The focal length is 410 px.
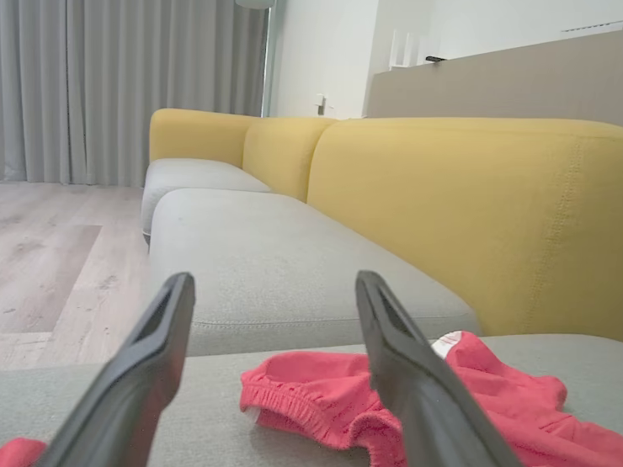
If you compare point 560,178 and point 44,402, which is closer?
point 44,402

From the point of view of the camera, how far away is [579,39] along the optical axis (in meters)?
1.01

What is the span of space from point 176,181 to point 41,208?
3.959ft

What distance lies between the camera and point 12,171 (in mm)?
2998

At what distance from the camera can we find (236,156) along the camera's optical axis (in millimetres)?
2743

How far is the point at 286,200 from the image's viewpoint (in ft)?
4.82

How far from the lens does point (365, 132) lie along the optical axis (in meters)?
1.33

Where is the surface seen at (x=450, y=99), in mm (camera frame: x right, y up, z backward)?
(454, 438, -1413)

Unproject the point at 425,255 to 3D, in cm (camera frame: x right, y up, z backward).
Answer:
(25.6, -5.1, -95.8)

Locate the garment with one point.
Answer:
(533, 421)

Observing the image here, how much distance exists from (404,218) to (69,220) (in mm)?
1890

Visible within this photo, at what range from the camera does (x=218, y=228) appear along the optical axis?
0.93 metres

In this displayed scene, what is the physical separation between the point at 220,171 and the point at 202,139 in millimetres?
682

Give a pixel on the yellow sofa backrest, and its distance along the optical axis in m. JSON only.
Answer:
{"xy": [491, 200], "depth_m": 0.805}

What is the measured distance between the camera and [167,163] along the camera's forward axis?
7.320ft

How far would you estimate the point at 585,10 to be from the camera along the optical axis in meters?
1.26

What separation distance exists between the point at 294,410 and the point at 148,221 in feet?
5.18

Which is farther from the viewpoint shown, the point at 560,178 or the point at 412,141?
the point at 412,141

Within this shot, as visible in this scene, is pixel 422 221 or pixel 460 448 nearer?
pixel 460 448
